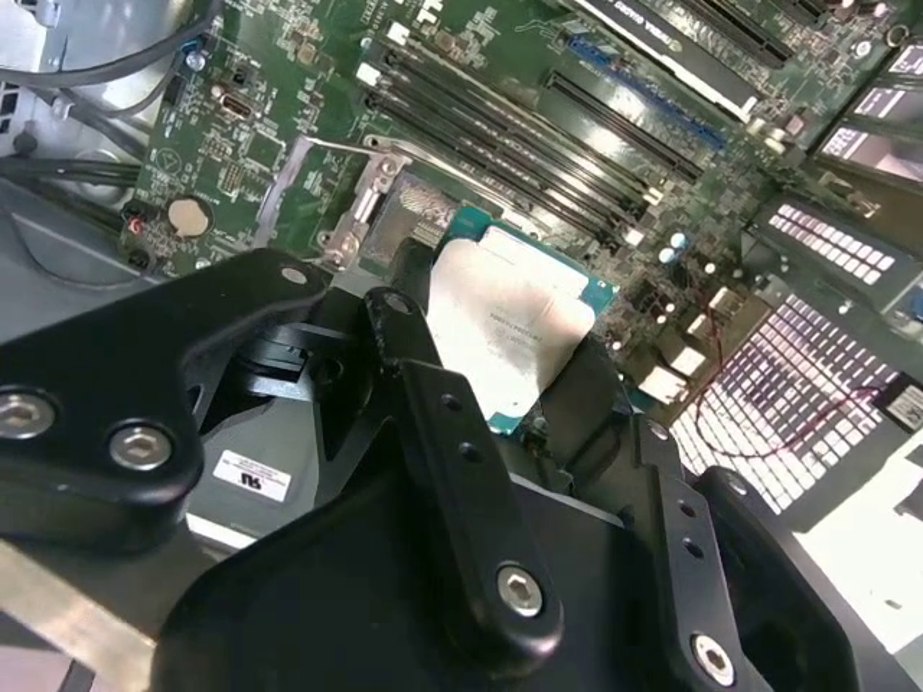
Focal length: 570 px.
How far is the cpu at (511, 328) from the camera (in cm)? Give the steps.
True span ≈ 4.2 cm
Edges: (431, 270), (562, 365)
Span in the image = √((562 - 431)² + (365 - 270)²) = 162 px
Distance from the camera = focal length · true span / span in the image = 570 · 4.2 / 162 = 14.8 cm
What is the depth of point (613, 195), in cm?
29.1
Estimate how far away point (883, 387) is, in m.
0.210
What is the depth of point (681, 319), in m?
0.323
